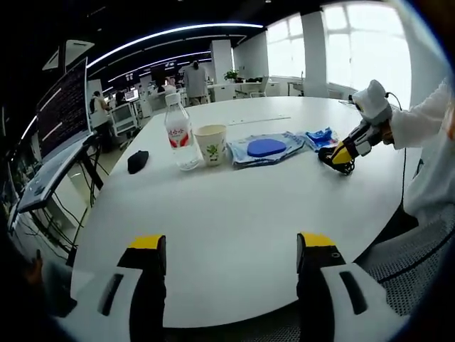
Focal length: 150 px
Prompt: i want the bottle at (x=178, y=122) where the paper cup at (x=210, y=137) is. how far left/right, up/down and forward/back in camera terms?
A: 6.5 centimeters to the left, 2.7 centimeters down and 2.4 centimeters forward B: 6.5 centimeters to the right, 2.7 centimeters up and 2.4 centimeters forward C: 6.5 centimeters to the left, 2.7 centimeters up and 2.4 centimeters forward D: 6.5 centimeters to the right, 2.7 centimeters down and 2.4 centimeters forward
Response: D

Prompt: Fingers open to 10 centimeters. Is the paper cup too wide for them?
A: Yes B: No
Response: B

